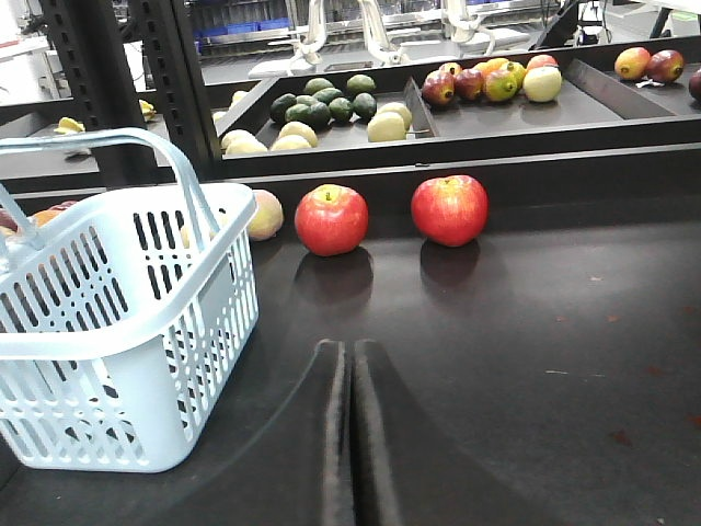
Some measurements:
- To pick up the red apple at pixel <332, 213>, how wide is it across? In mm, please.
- 94 mm
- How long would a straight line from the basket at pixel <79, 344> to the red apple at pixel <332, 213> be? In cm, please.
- 38.7 cm
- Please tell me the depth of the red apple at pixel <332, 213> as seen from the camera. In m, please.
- 0.681 m
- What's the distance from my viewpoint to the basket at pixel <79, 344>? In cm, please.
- 33.9 cm
